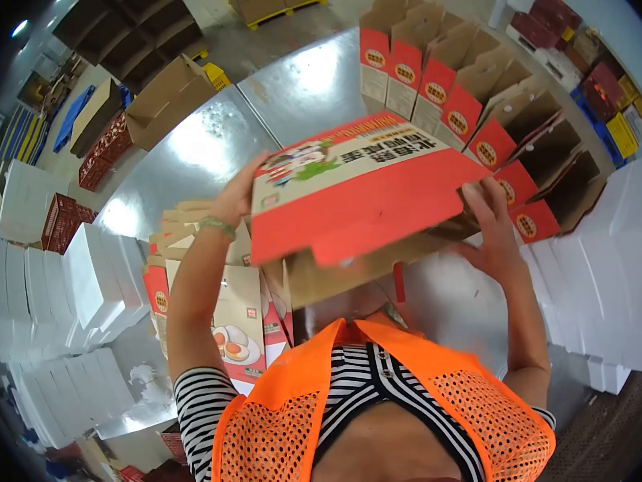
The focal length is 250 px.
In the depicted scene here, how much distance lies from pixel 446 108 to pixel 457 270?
402 millimetres

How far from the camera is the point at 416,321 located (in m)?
0.569

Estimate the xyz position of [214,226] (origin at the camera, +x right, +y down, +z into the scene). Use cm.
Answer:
(-17.3, -2.3, 37.5)

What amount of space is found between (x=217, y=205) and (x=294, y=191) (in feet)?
0.580

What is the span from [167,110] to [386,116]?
48.05 inches

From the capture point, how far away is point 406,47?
398 mm

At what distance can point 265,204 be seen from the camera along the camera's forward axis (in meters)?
0.311

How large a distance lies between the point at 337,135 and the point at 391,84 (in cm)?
31.6

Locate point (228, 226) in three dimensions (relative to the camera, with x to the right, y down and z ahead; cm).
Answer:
(-15.3, -2.3, 38.6)

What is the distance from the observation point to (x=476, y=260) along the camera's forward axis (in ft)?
0.937

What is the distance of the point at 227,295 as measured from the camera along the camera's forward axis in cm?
51.3

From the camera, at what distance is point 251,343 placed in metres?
0.510

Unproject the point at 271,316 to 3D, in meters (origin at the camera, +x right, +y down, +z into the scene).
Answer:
(-0.110, 0.164, 0.511)

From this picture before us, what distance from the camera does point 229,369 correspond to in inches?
20.78

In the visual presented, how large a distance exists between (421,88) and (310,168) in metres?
0.399

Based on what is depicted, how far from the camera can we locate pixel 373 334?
0.297 m

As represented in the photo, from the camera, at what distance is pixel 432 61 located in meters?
0.390

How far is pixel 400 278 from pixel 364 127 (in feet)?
1.191
